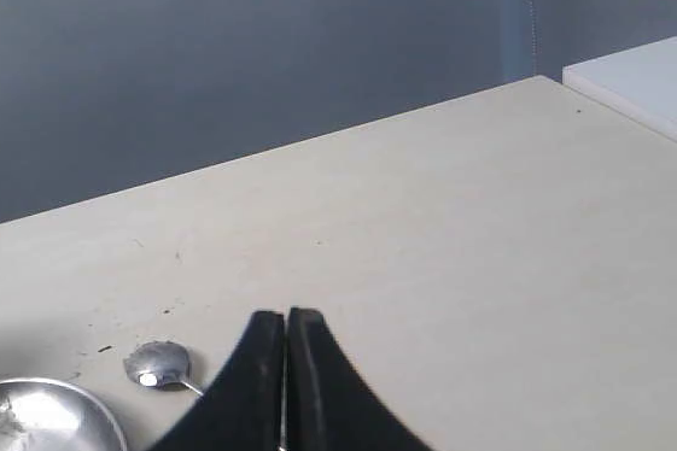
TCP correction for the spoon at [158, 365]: Left by 8.7 cm, down by 18.3 cm.
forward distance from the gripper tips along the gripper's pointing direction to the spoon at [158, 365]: 24.4 cm.
